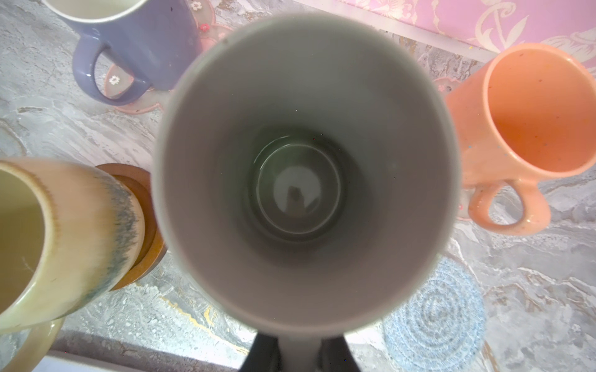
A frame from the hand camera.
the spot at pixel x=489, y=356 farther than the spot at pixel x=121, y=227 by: 6.1 cm
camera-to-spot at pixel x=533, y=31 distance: 24.7 cm
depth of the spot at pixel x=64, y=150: 21.1 cm
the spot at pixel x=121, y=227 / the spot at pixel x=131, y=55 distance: 12.6 cm
